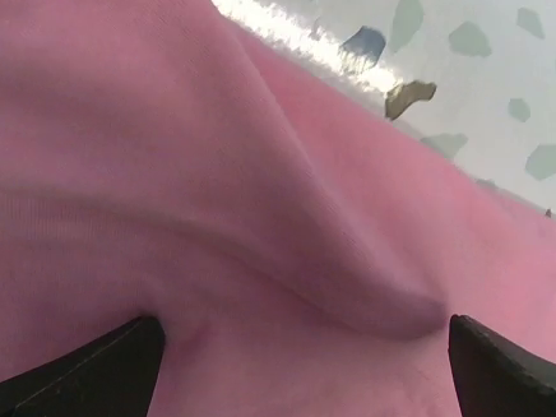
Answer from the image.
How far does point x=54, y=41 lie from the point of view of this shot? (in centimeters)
11.7
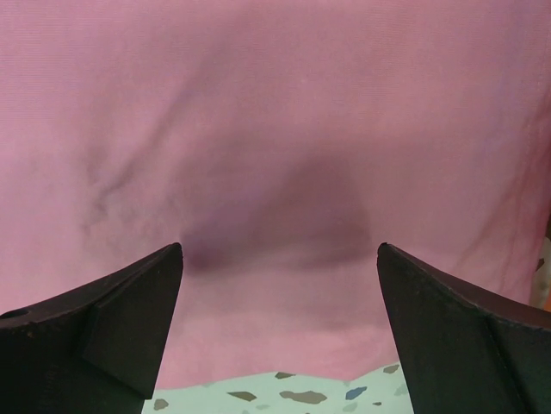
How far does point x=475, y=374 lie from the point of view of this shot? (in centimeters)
7.5
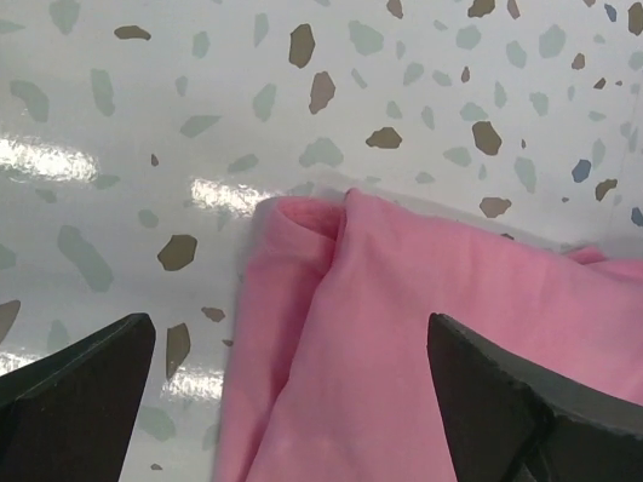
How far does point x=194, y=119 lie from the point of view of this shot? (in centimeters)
21.0
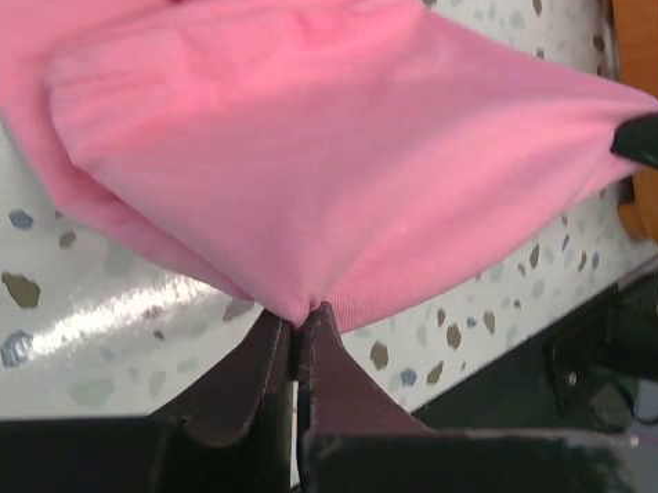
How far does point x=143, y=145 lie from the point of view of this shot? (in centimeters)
23.2
